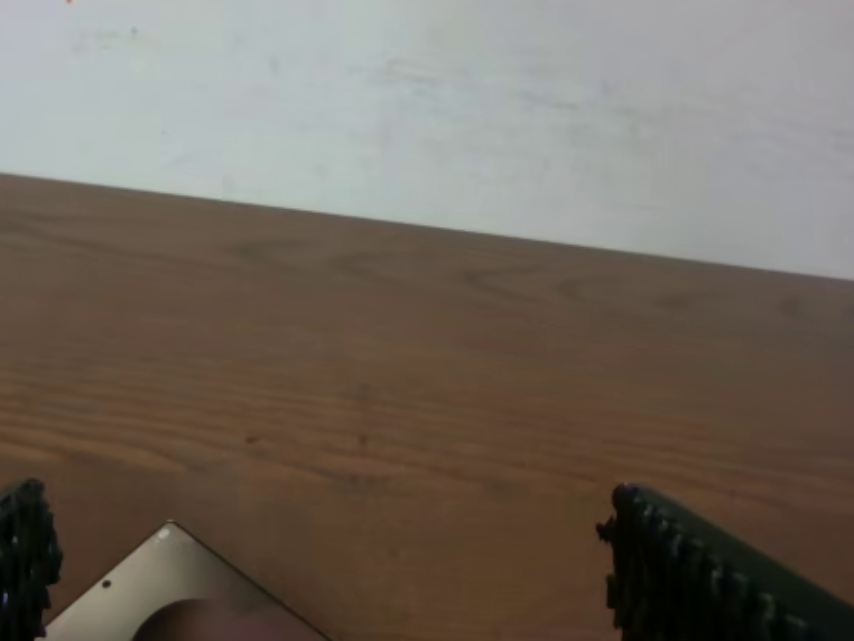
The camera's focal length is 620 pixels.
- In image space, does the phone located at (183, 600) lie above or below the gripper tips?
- below
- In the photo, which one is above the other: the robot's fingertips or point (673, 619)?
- the robot's fingertips
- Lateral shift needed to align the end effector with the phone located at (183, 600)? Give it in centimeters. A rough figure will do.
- left by 7 cm
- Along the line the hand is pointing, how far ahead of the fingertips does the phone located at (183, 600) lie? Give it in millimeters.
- around 99 mm
